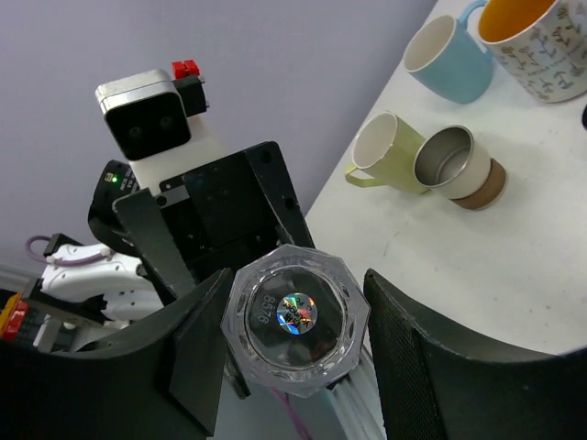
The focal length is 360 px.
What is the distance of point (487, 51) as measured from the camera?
0.49 metres

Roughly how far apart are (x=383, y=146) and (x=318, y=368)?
1.346 feet

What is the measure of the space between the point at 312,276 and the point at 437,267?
37.3 cm

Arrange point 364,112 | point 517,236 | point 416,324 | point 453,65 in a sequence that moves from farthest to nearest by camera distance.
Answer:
point 364,112, point 453,65, point 517,236, point 416,324

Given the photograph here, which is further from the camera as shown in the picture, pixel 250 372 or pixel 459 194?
pixel 459 194

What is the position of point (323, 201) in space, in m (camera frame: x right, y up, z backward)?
(0.046, 0.050, -0.741)

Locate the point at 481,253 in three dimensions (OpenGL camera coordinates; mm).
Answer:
(207, -32, -411)

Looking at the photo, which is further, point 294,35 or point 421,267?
point 294,35

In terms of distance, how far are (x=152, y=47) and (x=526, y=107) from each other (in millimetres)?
567

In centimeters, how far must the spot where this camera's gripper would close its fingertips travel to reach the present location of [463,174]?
29.8

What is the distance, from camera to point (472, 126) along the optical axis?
489 mm

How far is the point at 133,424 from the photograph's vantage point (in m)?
0.06

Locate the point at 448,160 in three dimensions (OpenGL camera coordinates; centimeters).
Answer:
(18.1, 8.0, -44.1)

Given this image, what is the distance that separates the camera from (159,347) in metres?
0.07

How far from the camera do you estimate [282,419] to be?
59.0cm

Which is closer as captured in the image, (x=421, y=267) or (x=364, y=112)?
(x=421, y=267)

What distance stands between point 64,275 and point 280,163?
33.5 centimetres

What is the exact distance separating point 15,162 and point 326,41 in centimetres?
59.0

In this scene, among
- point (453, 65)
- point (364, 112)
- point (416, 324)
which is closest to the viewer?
point (416, 324)

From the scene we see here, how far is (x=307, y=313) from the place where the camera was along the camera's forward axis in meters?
0.12

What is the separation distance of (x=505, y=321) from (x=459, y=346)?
1.155ft

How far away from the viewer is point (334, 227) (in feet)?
2.21

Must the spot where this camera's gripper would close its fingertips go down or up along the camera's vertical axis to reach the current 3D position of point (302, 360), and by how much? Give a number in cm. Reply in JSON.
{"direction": "down", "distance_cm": 2.5}

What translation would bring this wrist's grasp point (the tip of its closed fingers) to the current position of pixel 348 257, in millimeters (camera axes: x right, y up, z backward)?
(81, -35, -458)

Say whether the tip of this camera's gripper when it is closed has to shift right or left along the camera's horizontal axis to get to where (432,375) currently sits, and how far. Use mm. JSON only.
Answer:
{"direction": "right", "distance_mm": 27}

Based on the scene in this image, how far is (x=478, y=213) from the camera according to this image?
43.3cm

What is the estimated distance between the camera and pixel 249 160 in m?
0.21
